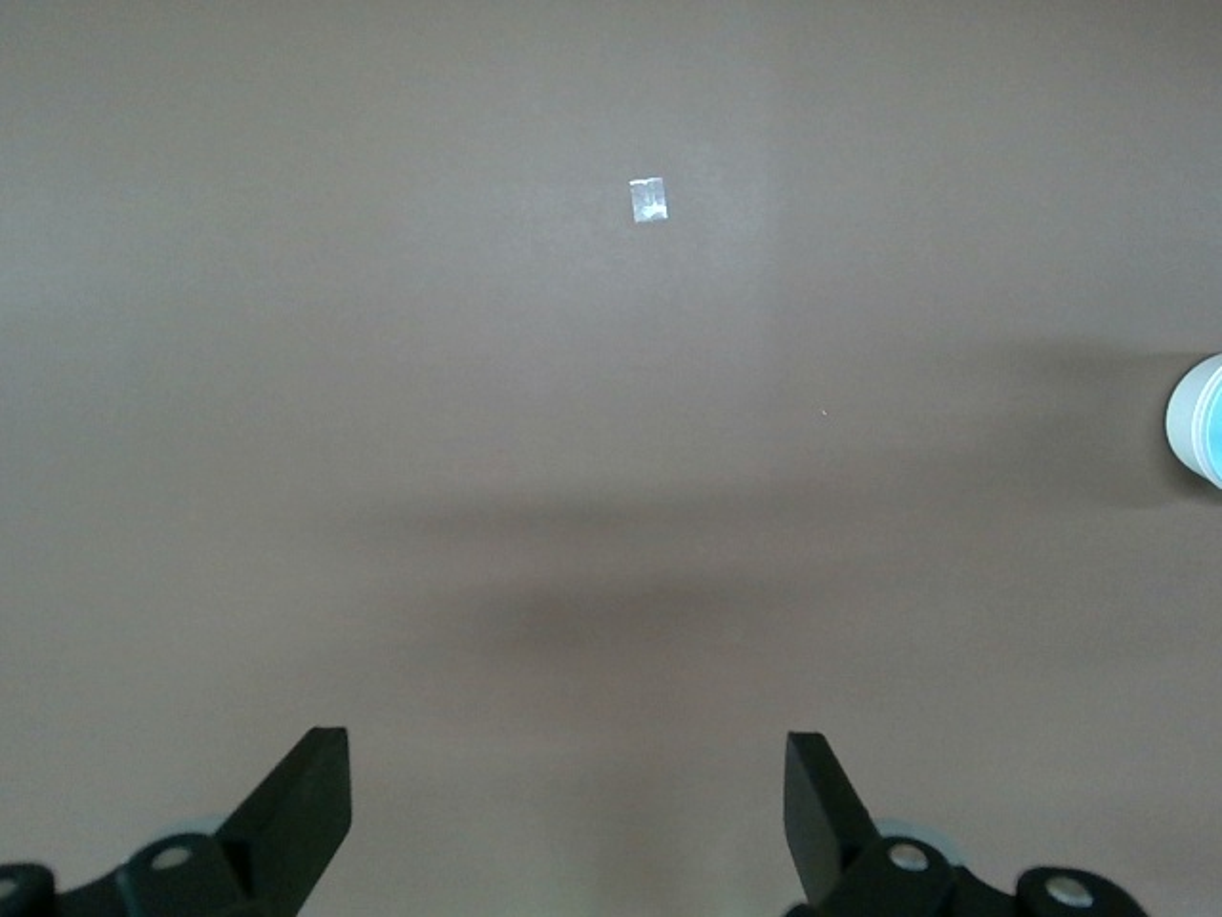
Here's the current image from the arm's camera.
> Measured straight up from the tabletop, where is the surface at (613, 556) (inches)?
About 0.0 inches.
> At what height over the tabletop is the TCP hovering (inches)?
About 16.7 inches.
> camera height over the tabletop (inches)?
About 22.6 inches.
